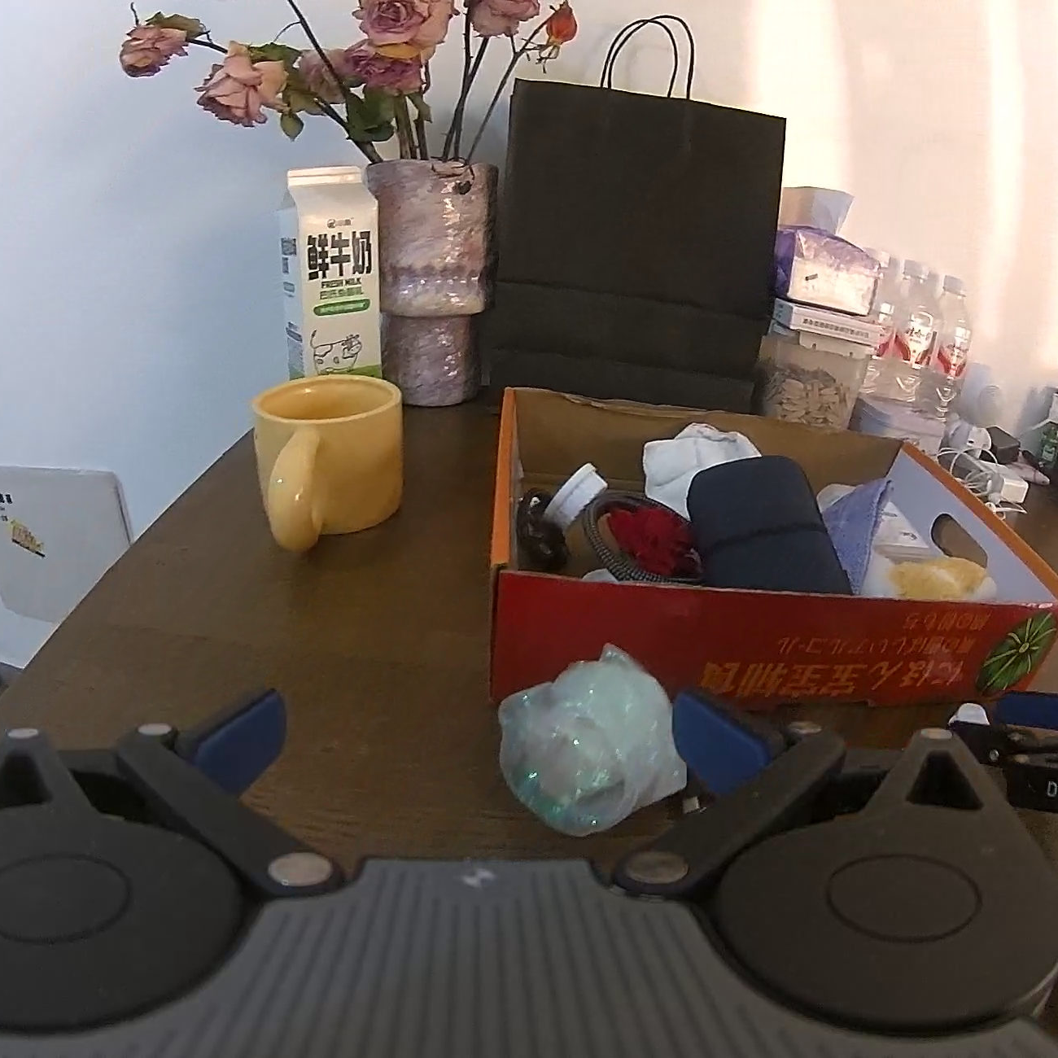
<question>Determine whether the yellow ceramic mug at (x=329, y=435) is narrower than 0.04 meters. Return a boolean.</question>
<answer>False</answer>
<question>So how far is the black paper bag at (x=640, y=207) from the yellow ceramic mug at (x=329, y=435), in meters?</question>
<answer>0.36 meters</answer>
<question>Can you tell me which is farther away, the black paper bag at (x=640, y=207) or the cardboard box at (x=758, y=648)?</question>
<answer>The black paper bag</answer>
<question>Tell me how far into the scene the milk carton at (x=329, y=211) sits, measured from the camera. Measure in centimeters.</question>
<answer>45 centimeters</answer>
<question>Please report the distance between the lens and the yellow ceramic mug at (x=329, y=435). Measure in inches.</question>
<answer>13 inches</answer>
